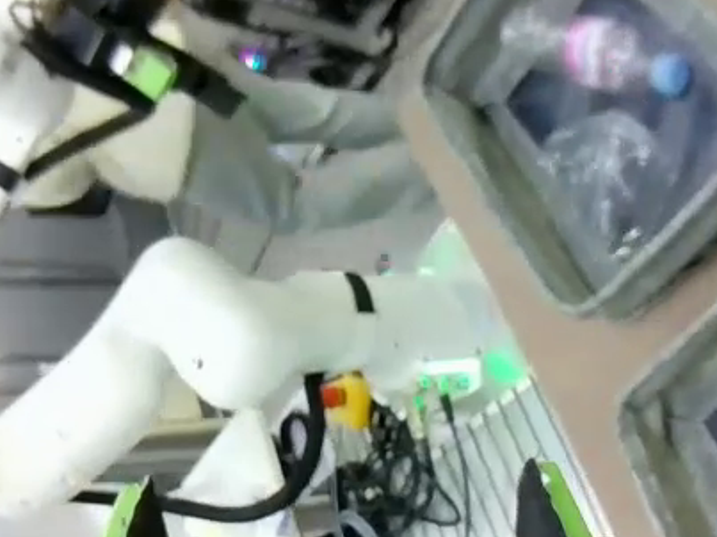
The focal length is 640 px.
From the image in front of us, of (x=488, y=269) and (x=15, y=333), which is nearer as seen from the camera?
(x=488, y=269)

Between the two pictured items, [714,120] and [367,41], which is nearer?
[714,120]

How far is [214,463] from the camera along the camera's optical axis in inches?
46.02

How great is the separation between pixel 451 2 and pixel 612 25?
176.2 centimetres

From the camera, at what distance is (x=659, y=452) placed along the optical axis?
407 mm

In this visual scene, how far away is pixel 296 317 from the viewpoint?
0.635m

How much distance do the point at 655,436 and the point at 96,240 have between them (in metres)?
3.932

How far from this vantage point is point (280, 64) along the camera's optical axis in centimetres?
240.9

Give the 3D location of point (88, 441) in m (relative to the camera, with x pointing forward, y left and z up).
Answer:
(0.562, 0.254, -0.161)

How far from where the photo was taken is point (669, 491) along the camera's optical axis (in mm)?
385

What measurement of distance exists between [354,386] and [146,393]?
40.2 cm

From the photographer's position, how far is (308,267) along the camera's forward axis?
2705 millimetres

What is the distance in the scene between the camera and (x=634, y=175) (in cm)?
47.8

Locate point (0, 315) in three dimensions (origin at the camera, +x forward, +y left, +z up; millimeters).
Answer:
(3231, 1976, -235)

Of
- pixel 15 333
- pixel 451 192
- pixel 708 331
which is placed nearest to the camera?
pixel 708 331

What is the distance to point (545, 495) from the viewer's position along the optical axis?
0.121 m

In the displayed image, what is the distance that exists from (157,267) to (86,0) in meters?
0.270

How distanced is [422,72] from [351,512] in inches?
25.08

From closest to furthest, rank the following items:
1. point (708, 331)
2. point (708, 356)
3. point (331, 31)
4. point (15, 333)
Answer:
point (708, 331) → point (708, 356) → point (331, 31) → point (15, 333)

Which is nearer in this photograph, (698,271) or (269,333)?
(698,271)

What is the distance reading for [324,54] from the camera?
2453 millimetres

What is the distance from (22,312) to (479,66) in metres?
3.414

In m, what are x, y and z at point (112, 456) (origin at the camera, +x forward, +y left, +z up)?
(0.583, 0.238, -0.180)
